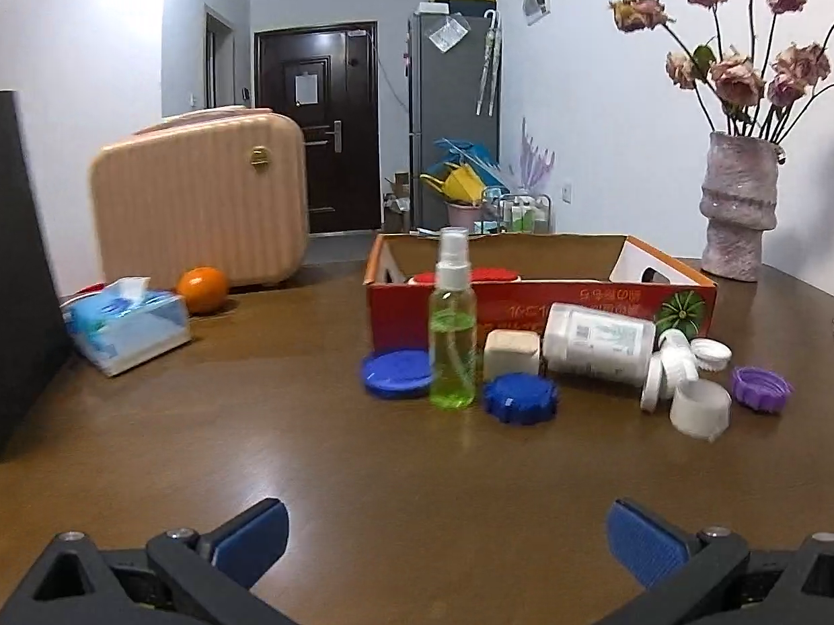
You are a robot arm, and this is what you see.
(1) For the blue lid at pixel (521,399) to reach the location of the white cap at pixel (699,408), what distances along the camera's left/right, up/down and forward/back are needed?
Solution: 126 millimetres to the right, then 6 millimetres down, then 22 millimetres back.
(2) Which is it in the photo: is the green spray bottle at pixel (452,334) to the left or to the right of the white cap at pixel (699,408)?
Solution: Left.
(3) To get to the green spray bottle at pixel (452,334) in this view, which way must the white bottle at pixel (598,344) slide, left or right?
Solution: Left.
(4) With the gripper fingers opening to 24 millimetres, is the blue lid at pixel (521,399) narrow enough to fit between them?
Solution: Nope.
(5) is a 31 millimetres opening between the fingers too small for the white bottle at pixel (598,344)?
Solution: Yep.
